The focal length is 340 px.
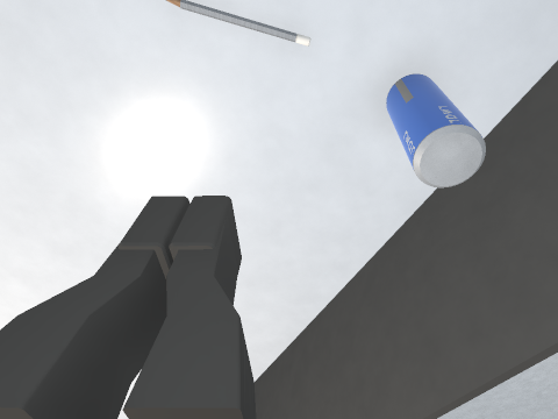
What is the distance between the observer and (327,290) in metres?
0.542

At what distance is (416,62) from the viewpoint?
1.079 feet

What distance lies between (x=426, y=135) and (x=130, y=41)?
291 millimetres

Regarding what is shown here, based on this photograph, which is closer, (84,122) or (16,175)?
(84,122)

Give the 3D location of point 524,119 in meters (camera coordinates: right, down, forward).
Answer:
(0.469, -0.171, 0.612)

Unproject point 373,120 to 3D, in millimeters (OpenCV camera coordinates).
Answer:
(105, -97, 369)

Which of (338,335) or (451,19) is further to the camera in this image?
(338,335)

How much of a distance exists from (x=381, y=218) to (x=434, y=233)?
0.349 meters

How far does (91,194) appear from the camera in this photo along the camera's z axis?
46.7cm

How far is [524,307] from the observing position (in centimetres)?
46.9

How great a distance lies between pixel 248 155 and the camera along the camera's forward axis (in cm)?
41.0

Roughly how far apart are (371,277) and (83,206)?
2.218ft

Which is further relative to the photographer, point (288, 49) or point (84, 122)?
point (84, 122)

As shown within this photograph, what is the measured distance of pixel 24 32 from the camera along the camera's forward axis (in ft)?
1.162

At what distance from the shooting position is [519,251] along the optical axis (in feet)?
1.685

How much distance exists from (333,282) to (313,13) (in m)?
0.367

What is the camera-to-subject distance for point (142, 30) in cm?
34.1
